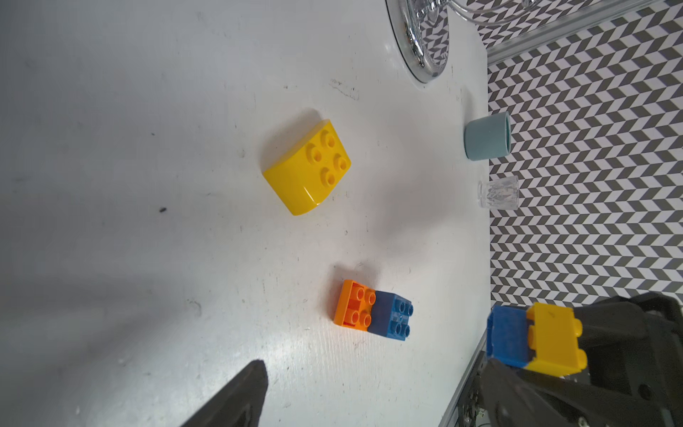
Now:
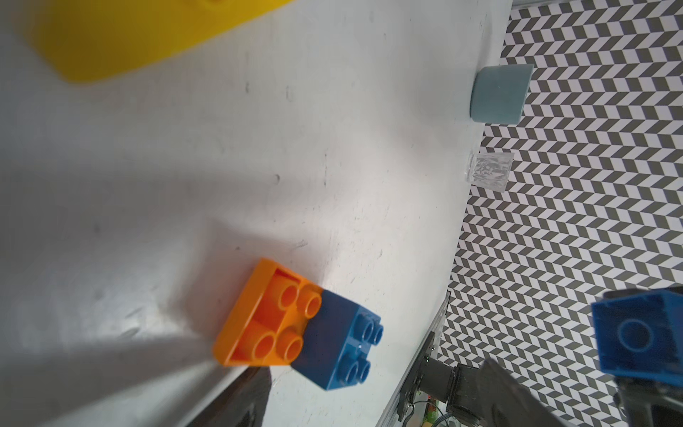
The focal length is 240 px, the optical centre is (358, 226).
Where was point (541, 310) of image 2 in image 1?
hidden
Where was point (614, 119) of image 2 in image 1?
[608, 124]
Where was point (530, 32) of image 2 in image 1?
[510, 77]
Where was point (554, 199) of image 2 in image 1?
[575, 204]
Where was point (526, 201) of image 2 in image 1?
[547, 212]
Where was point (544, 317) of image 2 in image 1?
hidden
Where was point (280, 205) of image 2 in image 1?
[346, 243]
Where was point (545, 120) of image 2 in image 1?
[544, 140]
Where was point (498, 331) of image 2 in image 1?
hidden
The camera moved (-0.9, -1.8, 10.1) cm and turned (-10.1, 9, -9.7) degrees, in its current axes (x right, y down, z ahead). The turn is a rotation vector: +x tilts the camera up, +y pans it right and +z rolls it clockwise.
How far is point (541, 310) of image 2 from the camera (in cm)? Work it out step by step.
Match in image 1: hidden, so can't triangulate
Depth by eye ≈ 61.1 cm
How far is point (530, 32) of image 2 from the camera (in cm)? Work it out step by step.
Match in image 1: (510, 77)
Lens distortion: small, but non-square pixels can throw off triangulation
Depth by eye ≈ 54.9 cm
